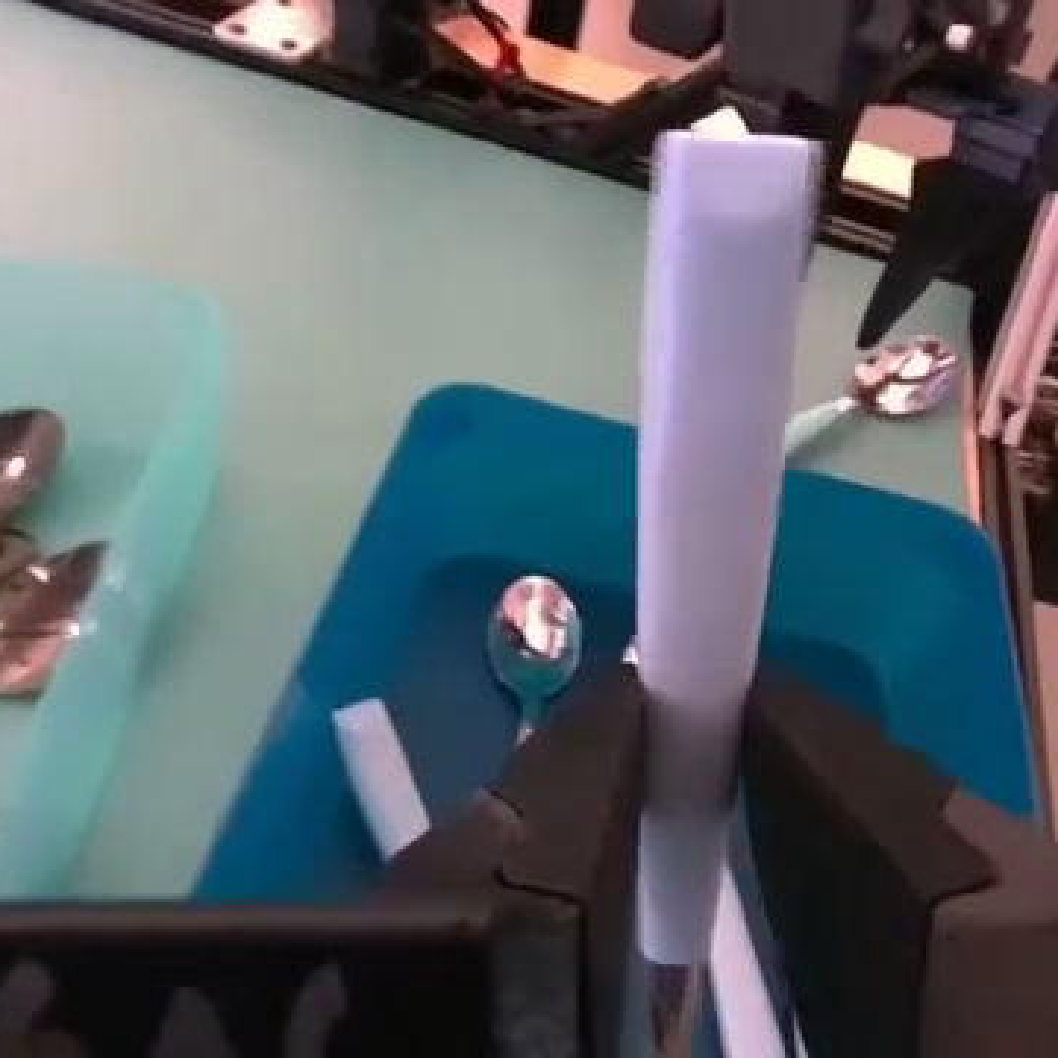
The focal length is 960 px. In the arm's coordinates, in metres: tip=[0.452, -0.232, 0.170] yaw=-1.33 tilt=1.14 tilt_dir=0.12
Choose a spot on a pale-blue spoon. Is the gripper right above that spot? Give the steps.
Pale-blue spoon: pixel (712, 501)
Going straight down, the gripper lands at: (692, 704)
Offset right in the image ≈ -0.009 m (measured parallel to the ground, though from here the point appears right of the landing spot)
Offset up in the image ≈ 0.000 m
Image right, in the arm's axes = (cos(yaw), sin(yaw)) = (cos(-1.33), sin(-1.33)) = (0.238, -0.971)
Image up, in the arm's axes = (-sin(yaw), cos(yaw)) = (0.971, 0.238)
Move = offset right * image right + offset up * image up = -0.009 * (0.238, -0.971) + 0.000 * (0.971, 0.238) = (-0.002, 0.009) m
New position = tip + move = (0.452, -0.232) + (-0.002, 0.009) = (0.450, -0.223) m
Distance to move = sqrt((-0.002)^2 + 0.009^2) = 0.009 m
Lined up (within 0.02 m)? 0.009 < 0.02, so yes
